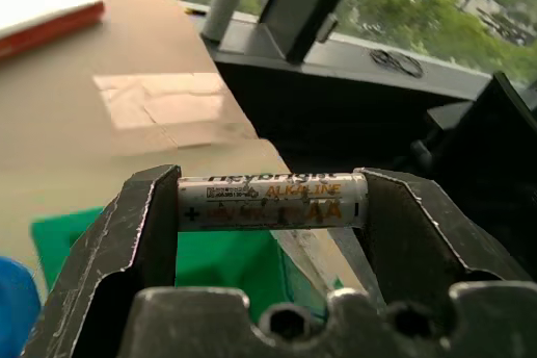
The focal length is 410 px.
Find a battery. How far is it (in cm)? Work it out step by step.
Location: (270, 200)
Endpoints: (272, 174), (273, 229)
Span in pixels = √((273 − 272)² + (229 − 174)²) = 55 px
Actual span ≈ 1.4 cm
Depth = focal length × actual span ÷ span in pixels = 410 × 1.4 ÷ 55 = 10.4 cm
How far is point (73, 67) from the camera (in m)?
0.304
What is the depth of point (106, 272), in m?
0.062
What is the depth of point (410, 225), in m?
0.078
